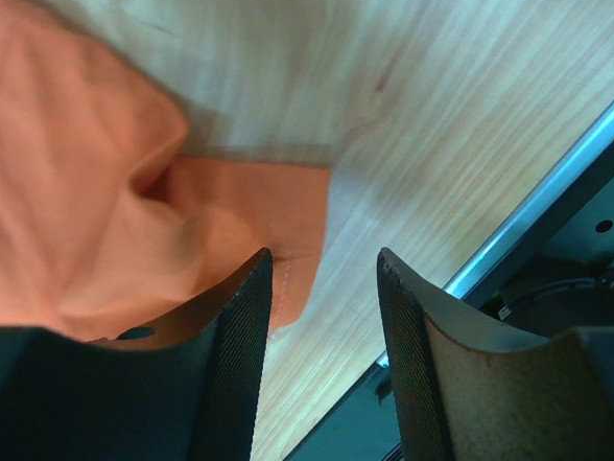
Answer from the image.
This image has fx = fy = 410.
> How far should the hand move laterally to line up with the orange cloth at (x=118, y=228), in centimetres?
Left by 7.5 cm.
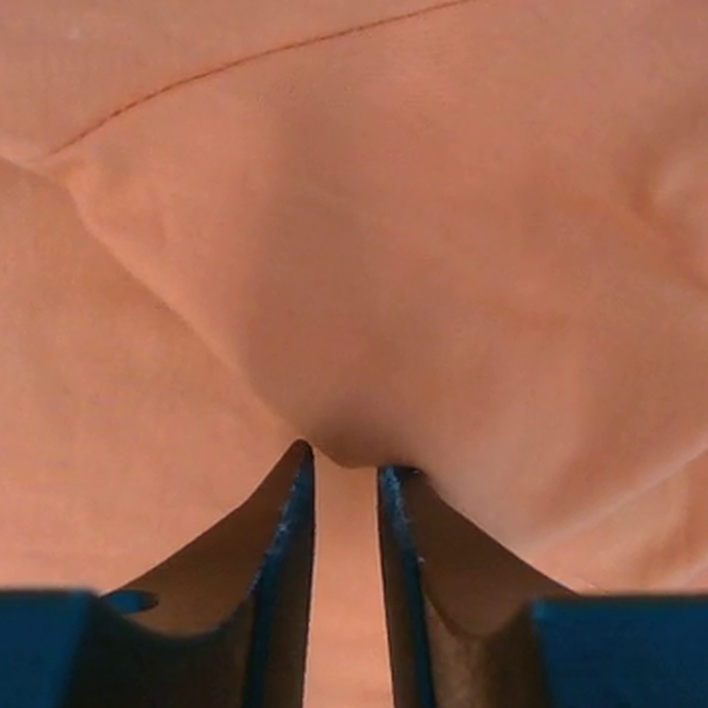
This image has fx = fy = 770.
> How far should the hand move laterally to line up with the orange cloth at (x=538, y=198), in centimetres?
Right by 3.7 cm.
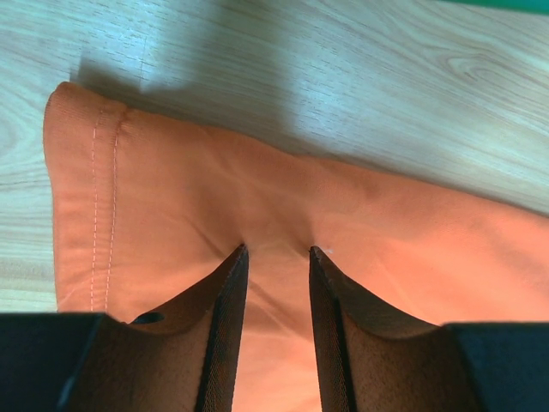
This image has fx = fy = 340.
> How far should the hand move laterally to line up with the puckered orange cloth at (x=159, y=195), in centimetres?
Left by 4.3 cm.
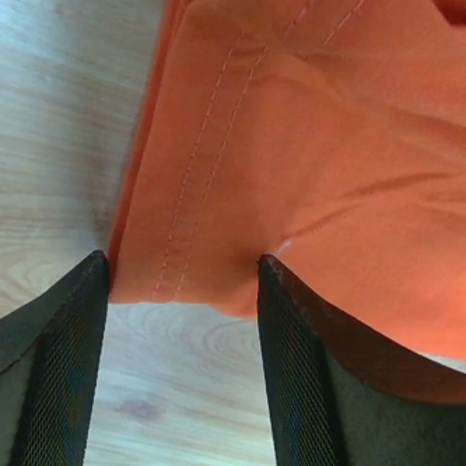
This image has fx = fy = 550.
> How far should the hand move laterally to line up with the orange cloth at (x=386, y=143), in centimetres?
Right by 5.0 cm.
